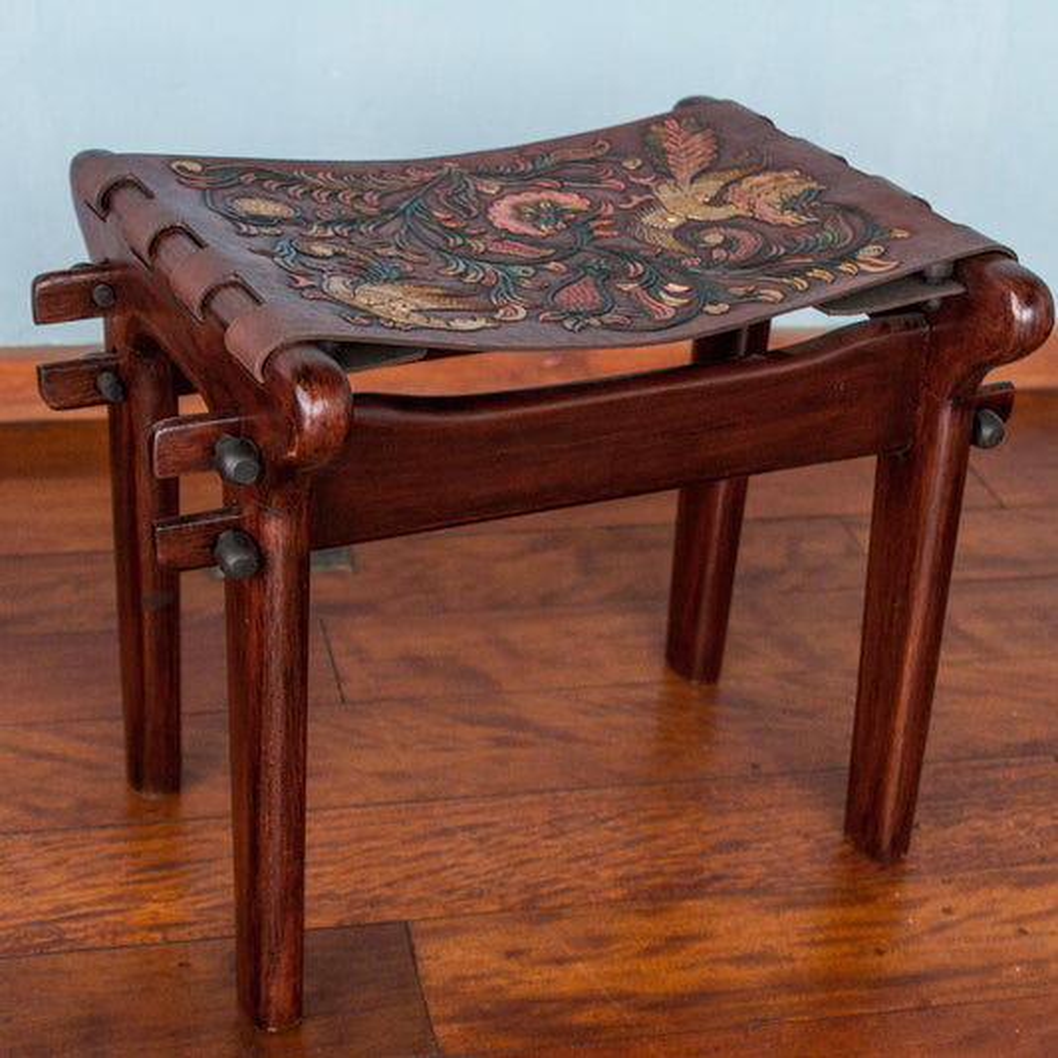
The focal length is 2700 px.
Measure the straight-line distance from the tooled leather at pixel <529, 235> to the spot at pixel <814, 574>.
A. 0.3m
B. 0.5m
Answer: B
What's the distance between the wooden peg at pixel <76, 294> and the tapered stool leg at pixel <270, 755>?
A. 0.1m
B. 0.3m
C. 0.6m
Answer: B
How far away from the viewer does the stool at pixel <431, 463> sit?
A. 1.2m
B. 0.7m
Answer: A
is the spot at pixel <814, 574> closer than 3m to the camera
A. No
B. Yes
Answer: B
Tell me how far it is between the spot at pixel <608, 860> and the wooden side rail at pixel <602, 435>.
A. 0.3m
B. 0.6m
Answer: A
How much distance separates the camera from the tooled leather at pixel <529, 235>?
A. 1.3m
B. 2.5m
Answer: A
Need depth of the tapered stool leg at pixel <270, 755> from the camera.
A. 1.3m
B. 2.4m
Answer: A
